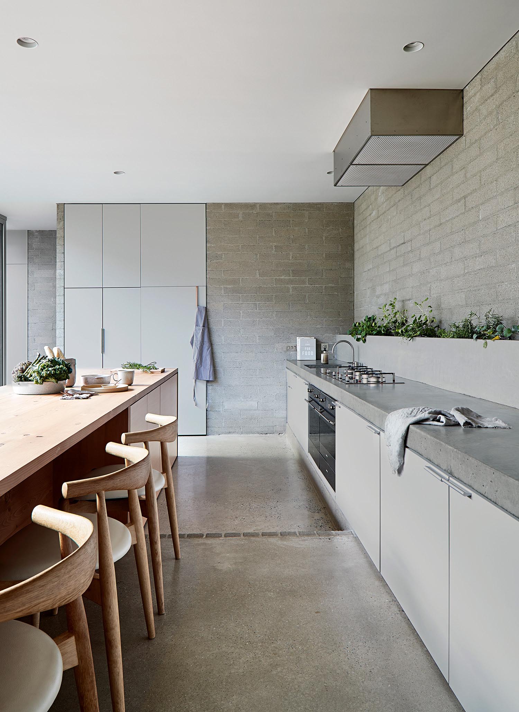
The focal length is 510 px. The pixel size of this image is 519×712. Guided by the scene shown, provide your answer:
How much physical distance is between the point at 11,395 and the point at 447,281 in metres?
2.78

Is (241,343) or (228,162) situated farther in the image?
(241,343)

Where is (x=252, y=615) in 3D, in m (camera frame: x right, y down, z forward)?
(-0.03, 1.05, 2.06)

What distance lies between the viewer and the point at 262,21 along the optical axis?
2502mm

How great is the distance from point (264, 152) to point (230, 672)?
384 centimetres

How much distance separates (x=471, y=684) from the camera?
1.34 meters

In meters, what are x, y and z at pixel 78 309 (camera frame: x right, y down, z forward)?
(-2.13, -0.55, 6.01)

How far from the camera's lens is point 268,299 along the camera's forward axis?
6047 mm

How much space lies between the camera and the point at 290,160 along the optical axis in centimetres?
455

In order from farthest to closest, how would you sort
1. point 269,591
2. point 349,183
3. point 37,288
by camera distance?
point 37,288
point 349,183
point 269,591

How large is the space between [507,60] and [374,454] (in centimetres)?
213

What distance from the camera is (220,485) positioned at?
3973 mm

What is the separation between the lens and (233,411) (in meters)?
6.07

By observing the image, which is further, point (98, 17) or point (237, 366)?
point (237, 366)

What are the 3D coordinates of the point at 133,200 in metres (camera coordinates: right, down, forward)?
(-1.46, -1.80, 5.90)

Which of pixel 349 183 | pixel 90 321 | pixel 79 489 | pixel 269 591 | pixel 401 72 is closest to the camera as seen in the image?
pixel 79 489

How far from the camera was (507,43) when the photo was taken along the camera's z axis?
2625 millimetres

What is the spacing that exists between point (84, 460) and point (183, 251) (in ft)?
12.3

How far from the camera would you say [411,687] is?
1628mm

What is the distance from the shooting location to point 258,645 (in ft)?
6.10

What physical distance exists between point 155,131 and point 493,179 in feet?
8.13

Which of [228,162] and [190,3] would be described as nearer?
[190,3]

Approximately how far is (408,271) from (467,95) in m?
1.39
